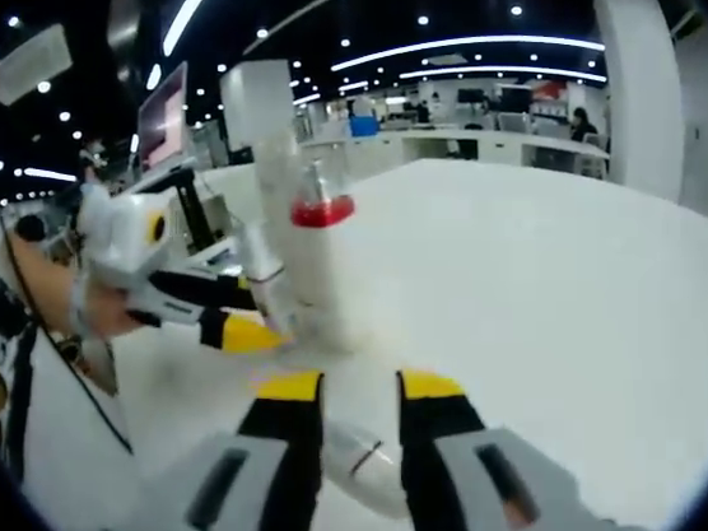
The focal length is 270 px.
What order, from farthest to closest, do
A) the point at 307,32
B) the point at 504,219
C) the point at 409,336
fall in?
the point at 307,32 → the point at 504,219 → the point at 409,336

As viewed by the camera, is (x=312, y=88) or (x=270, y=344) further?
(x=312, y=88)

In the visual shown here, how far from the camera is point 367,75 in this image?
480.1cm

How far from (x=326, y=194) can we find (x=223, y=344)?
139 mm

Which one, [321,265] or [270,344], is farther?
[270,344]

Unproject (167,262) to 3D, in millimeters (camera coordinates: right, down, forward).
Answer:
(-178, 0, 209)

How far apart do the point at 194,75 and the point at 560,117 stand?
713.0cm

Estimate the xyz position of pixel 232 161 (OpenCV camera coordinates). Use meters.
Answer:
(-2.109, -1.771, 3.986)

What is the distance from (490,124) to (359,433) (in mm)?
3869

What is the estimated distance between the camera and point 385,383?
19.2 centimetres

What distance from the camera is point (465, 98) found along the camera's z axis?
4261 mm

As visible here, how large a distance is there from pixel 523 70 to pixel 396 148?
4.292 metres

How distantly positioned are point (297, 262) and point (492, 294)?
20.1 cm

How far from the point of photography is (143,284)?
0.166 metres

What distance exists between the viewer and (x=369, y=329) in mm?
237

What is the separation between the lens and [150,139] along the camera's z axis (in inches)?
20.28

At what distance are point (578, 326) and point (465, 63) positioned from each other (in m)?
6.164

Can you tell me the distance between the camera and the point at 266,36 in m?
2.685

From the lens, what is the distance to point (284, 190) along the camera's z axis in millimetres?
186

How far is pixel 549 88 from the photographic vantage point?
3.383 m

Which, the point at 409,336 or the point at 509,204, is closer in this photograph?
the point at 409,336

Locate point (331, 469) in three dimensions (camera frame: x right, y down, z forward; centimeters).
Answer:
(-1.5, 13.2, 13.4)

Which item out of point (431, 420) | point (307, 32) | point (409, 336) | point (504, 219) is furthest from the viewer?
point (307, 32)
